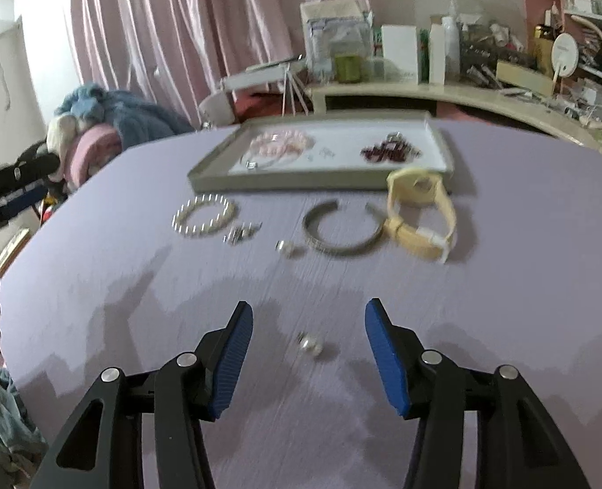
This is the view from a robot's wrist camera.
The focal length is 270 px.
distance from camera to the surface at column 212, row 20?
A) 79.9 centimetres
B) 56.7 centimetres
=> A
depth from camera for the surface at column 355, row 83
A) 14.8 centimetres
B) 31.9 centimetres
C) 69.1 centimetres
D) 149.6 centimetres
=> C
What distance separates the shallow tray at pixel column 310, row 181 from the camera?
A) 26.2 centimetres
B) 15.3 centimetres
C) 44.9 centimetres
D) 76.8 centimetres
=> A
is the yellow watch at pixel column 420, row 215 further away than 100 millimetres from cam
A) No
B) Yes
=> B
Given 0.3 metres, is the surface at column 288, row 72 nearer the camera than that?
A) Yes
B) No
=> B
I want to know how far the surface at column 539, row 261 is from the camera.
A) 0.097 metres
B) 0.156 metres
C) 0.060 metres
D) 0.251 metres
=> B
